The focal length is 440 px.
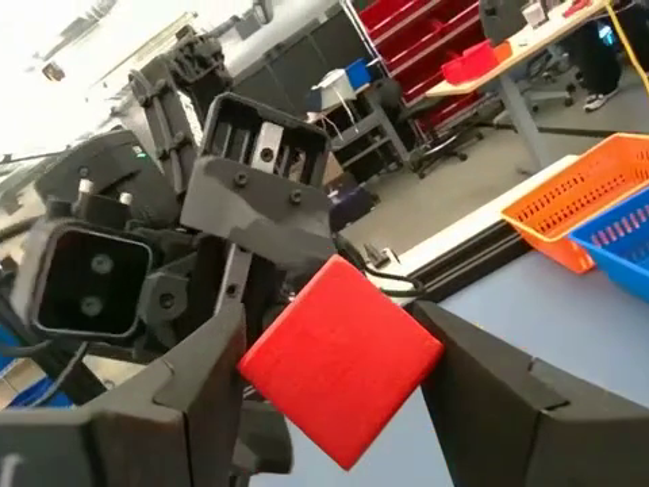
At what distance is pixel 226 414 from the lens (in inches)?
3.13

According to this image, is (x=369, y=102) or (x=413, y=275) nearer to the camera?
(x=413, y=275)

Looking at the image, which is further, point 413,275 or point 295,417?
point 413,275

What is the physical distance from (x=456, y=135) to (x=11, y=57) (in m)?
3.829

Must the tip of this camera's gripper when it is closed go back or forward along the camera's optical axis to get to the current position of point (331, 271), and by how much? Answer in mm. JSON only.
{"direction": "back", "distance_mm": 21}

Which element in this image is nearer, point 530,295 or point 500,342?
point 500,342

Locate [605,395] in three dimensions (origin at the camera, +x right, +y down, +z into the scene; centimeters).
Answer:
(3.9, 2.1, 6.5)

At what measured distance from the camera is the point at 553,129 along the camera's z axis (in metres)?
3.184

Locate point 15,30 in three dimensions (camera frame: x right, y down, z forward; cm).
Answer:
(-253.9, -175.4, 335.7)

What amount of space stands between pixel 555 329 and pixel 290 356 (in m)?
0.380

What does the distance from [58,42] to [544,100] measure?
4.117 m

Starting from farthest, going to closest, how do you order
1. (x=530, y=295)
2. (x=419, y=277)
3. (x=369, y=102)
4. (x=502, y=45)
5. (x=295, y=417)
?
(x=369, y=102) > (x=502, y=45) > (x=419, y=277) > (x=530, y=295) > (x=295, y=417)

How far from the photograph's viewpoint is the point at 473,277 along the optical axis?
53.0cm

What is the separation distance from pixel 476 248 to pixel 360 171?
11.731 ft

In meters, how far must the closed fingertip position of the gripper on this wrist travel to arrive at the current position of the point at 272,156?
0.105

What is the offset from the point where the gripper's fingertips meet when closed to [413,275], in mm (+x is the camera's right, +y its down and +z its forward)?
(114, 23, 476)

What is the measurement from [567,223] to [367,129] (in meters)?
3.454

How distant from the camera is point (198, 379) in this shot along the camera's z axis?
0.213 ft

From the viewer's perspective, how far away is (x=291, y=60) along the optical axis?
152.55 inches

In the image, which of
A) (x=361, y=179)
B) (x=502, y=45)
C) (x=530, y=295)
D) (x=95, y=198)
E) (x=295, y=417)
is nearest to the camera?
(x=295, y=417)

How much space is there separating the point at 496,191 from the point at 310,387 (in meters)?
3.003

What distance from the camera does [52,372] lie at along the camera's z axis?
532 millimetres

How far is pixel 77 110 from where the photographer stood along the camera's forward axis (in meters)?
4.042

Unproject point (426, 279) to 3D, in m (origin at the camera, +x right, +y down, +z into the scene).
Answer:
(0.129, 0.046, 0.573)

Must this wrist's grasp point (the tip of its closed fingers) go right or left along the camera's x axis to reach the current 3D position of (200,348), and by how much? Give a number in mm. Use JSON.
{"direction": "left", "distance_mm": 23}

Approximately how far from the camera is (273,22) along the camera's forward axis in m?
4.021

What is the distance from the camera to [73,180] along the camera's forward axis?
224 mm
